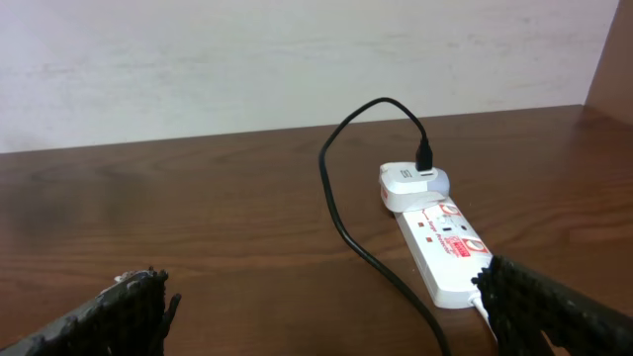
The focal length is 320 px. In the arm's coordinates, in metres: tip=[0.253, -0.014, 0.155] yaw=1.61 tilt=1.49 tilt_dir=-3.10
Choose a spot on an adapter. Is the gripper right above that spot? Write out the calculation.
Adapter: pixel (410, 185)
Spot straight below the gripper: below the picture
Gap right in the picture ≈ 0.097 m
Gap up in the picture ≈ 0.229 m
Picture right, in the arm's axes = (cos(yaw), sin(yaw)) = (cos(1.61), sin(1.61)) = (-0.039, 0.999)
Picture up, in the arm's axes = (-sin(yaw), cos(yaw)) = (-0.999, -0.039)
Move = gap right × picture right + gap up × picture up = 0.097 × (-0.039, 0.999) + 0.229 × (-0.999, -0.039) = (-0.233, 0.088) m
Target = tip + move = (0.253, -0.014) + (-0.233, 0.088) = (0.020, 0.074) m
Distance to move = √((-0.233)² + 0.088²) = 0.249 m
Lined up (within 0.02 m)? 0.249 ≥ 0.02, so no
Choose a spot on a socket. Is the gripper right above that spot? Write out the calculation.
Socket: pixel (445, 250)
Spot straight below the gripper: below the picture
Gap right in the picture ≈ 0.110 m
Gap up in the picture ≈ 0.151 m
Picture right, in the arm's axes = (cos(yaw), sin(yaw)) = (cos(1.61), sin(1.61)) = (-0.039, 0.999)
Picture up, in the arm's axes = (-sin(yaw), cos(yaw)) = (-0.999, -0.039)
Move = gap right × picture right + gap up × picture up = 0.110 × (-0.039, 0.999) + 0.151 × (-0.999, -0.039) = (-0.155, 0.104) m
Target = tip + move = (0.253, -0.014) + (-0.155, 0.104) = (0.098, 0.090) m
Distance to move = √((-0.155)² + 0.104²) = 0.187 m
Lined up (within 0.02 m)? 0.187 ≥ 0.02, so no
